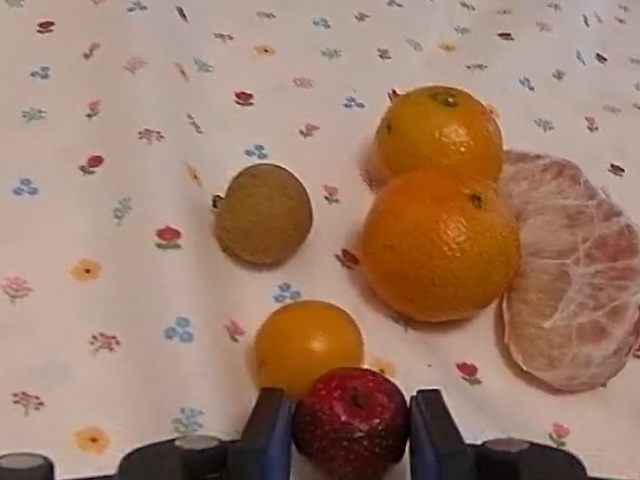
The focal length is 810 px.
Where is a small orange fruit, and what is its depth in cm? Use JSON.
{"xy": [310, 346], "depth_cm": 17.8}
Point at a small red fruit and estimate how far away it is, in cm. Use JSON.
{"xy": [353, 427], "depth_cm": 14.3}
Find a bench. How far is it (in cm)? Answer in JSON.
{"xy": [169, 15], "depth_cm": 27.9}
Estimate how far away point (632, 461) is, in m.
0.195
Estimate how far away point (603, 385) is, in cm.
21.2
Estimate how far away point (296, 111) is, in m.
0.273
